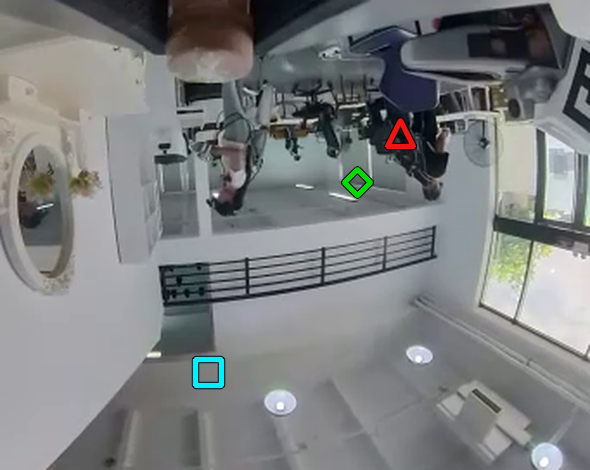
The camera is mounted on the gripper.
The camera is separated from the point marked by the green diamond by 7.05 m.
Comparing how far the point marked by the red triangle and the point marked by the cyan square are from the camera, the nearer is the point marked by the red triangle.
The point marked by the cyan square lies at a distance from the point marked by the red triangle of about 5.35 m.
